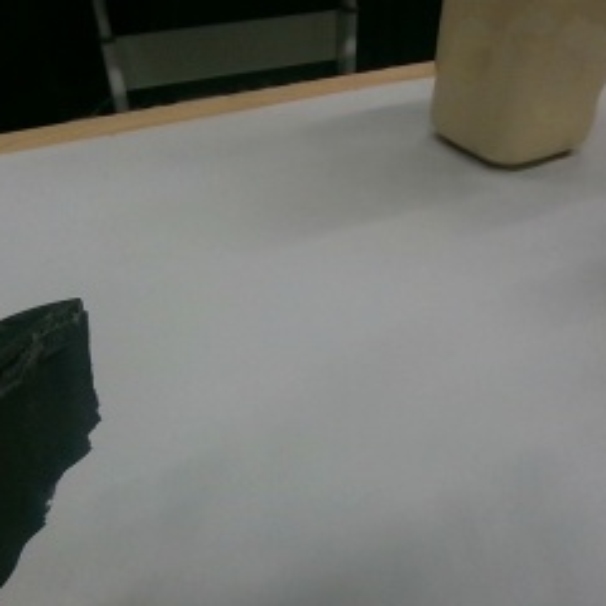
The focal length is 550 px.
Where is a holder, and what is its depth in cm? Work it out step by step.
Pixel: (523, 77)
Edges: (435, 84), (604, 84)
Size in pixels = 604 - 435 = 169 px
Physical size: about 9.7 cm
Depth = focal length * physical size / size in pixels = 550 * 9.7 / 169 = 31.6 cm
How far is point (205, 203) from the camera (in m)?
0.305
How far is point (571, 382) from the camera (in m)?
0.198
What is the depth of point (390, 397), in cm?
19.4
